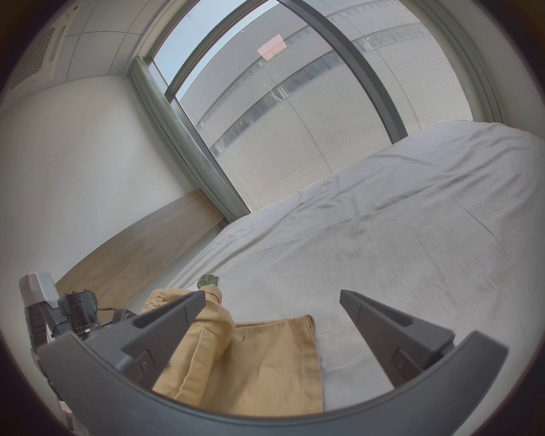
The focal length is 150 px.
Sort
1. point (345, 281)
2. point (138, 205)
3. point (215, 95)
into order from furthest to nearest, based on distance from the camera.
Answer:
point (215, 95) > point (138, 205) > point (345, 281)

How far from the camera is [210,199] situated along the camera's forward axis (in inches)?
54.11

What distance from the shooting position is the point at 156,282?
78.5 cm

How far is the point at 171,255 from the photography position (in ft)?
3.041

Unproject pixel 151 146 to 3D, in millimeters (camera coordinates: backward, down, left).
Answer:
(-1110, -709, 1195)

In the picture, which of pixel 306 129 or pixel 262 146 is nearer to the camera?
pixel 306 129

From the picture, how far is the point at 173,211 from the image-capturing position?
107.8cm

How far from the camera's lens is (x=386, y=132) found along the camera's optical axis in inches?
30.42

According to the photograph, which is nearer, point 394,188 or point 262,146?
point 394,188

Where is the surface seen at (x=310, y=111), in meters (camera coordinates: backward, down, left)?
(-0.895, -0.766, -0.274)

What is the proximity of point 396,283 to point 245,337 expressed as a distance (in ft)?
0.798

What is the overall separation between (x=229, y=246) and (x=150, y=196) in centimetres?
88.4

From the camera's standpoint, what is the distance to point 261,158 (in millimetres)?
1183

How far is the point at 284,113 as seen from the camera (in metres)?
0.962

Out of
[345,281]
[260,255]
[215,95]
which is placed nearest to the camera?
[345,281]

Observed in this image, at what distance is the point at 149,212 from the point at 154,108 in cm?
109.2

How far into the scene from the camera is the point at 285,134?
3.382 feet

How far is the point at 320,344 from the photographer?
0.483ft

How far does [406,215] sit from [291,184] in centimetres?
101.1

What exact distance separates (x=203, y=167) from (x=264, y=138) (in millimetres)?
594

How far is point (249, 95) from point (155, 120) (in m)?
1.032

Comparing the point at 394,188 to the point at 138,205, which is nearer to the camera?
the point at 394,188

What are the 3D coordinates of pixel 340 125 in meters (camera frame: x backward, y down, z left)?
(-0.872, -0.648, -0.482)
